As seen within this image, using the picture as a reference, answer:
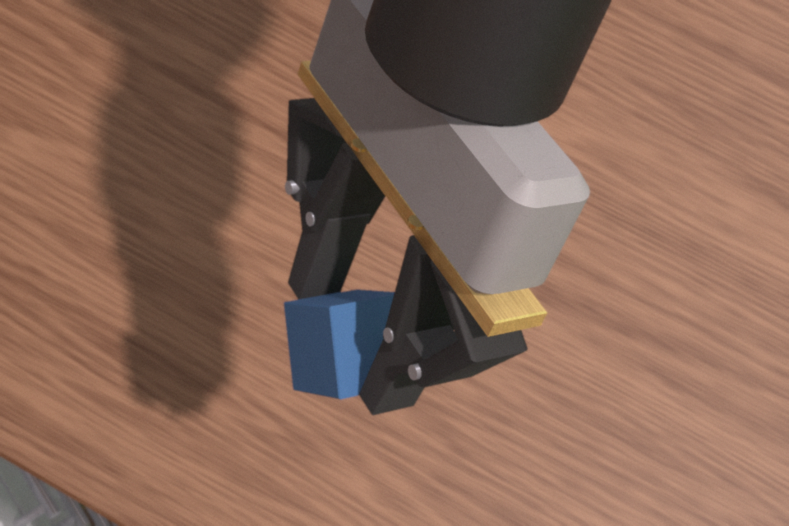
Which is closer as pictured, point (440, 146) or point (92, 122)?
point (440, 146)

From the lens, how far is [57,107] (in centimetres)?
72.9

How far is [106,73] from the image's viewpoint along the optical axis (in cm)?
73.3

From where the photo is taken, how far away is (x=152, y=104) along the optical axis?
72.9 cm

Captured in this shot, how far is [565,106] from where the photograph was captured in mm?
729

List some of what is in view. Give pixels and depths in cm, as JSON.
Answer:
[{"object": "block", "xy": [335, 340], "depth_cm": 43.5}]

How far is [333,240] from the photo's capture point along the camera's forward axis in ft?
1.468

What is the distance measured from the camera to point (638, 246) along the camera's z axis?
2.329ft

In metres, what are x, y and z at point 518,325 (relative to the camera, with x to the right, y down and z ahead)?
(0.033, 0.017, 0.381)

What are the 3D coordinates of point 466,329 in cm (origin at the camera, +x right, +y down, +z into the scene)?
(2.0, 1.8, 38.6)

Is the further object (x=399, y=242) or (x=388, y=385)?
(x=399, y=242)

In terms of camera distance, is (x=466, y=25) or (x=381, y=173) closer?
(x=466, y=25)

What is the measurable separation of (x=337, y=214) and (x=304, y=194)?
16mm

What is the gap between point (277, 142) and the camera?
72.4 cm

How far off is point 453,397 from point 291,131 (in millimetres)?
273

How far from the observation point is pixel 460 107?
360 mm

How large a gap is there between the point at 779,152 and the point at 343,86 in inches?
14.82

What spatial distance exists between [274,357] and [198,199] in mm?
91
